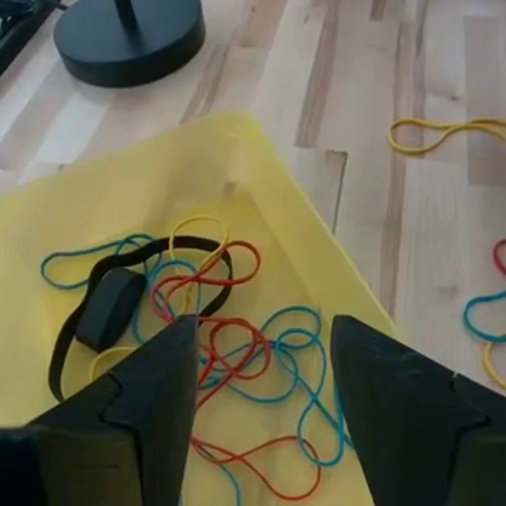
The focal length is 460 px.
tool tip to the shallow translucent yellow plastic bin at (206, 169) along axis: 0.24 meters
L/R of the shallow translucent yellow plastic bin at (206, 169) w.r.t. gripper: left
